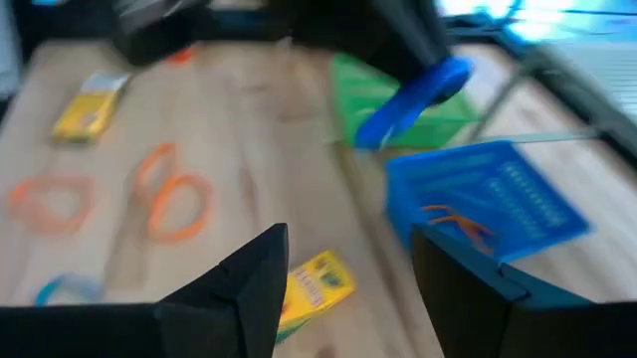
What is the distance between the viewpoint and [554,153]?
428mm

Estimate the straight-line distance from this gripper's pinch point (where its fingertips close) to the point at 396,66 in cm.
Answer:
6.9

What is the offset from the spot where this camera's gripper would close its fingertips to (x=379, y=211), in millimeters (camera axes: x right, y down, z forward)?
(44, 14, 212)

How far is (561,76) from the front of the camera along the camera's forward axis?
295 mm

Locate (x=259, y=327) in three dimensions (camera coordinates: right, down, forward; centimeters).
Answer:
(-1.5, 3.3, 7.1)

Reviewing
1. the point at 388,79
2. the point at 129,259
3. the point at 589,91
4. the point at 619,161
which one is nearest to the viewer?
the point at 388,79

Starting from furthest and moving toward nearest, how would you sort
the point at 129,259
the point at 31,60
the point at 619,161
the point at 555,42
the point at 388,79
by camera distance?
the point at 619,161 → the point at 31,60 → the point at 555,42 → the point at 129,259 → the point at 388,79

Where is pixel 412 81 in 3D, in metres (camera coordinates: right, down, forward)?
(0.035, -0.039, 0.130)

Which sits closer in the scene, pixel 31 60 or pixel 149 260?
pixel 149 260

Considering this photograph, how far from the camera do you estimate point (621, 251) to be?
0.34 metres

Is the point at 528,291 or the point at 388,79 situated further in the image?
the point at 388,79

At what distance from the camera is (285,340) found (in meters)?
0.23

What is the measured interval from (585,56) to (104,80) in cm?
50.0

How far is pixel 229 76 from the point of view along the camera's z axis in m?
0.42

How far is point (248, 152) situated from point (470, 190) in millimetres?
244

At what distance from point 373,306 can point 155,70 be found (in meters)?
0.38

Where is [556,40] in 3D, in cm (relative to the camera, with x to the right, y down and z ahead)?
(22.9, -13.7, 31.5)

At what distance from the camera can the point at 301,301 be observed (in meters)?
0.24

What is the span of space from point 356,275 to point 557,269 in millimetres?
202

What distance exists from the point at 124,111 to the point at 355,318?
32.2cm

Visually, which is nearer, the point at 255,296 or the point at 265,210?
the point at 255,296

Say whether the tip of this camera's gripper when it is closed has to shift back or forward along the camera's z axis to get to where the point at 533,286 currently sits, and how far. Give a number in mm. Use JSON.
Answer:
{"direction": "back", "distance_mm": 46}

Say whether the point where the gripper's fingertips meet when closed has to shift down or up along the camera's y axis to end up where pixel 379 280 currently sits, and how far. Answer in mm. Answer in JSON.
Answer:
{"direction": "down", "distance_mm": 69}

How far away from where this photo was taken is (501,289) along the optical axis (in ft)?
0.20

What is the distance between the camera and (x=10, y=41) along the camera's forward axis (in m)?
0.35

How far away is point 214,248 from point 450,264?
22.9 cm

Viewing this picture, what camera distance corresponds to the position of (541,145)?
43.6cm
